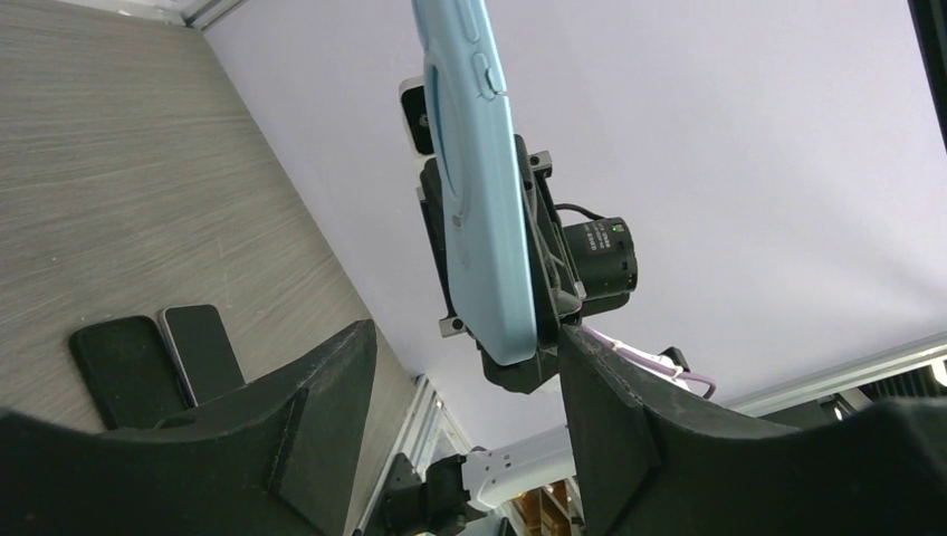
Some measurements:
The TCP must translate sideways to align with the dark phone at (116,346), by 0.32 m to the left.
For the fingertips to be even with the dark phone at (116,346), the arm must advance 0.14 m.
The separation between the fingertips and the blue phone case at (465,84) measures 0.07 m.
